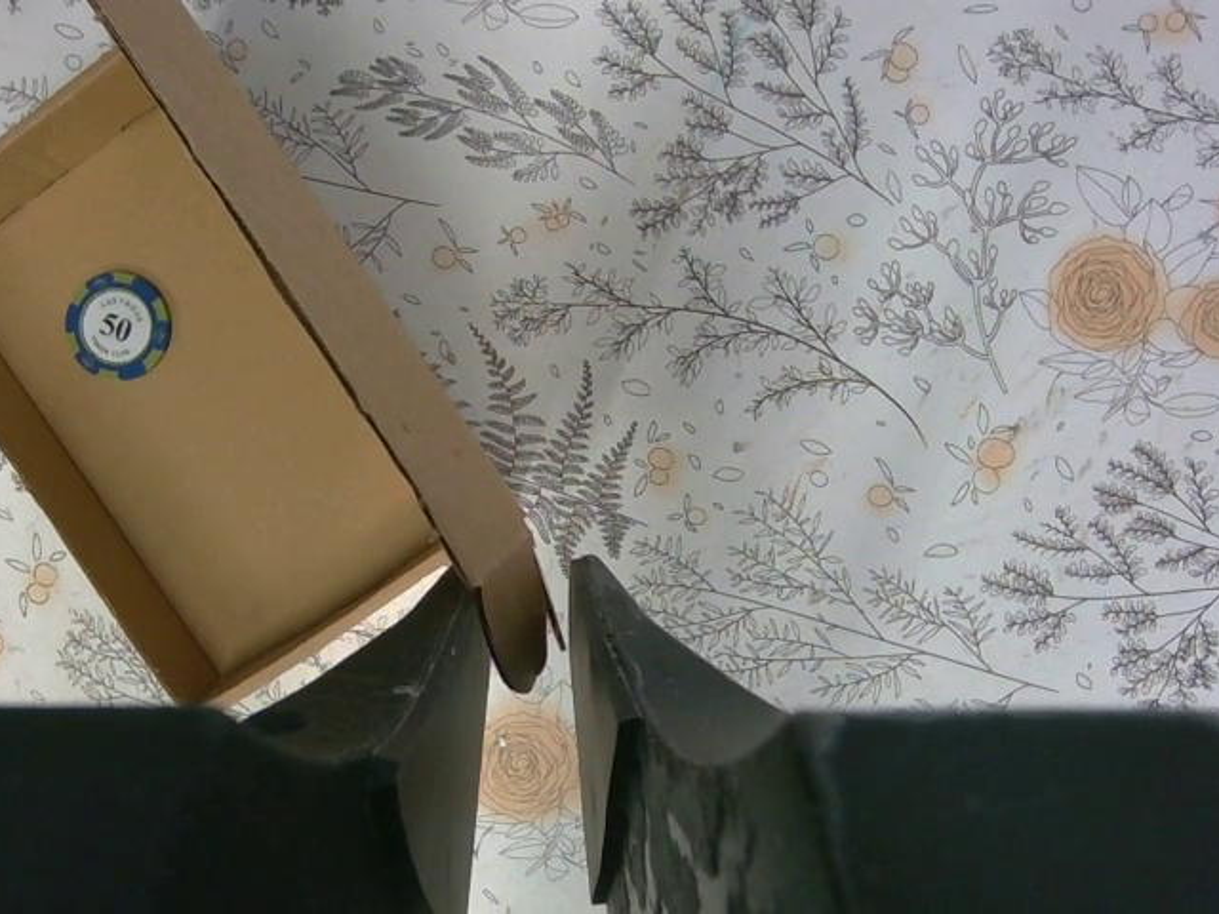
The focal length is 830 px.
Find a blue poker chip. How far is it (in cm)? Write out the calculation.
Position in the image: (119, 318)
Edge pixels: (102, 275), (136, 378)
Size in the image = √((136 - 102)² + (378 - 275)²) = 108 px
Real size ≈ 4.0 cm
Depth = focal length · real size / size in the image = 830 · 4.0 / 108 = 30.7 cm
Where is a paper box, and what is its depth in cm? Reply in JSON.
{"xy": [259, 475], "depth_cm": 30.6}
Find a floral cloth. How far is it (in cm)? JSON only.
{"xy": [854, 275], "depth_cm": 28.9}
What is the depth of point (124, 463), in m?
0.309
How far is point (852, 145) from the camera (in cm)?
28.6
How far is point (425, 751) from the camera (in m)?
0.071
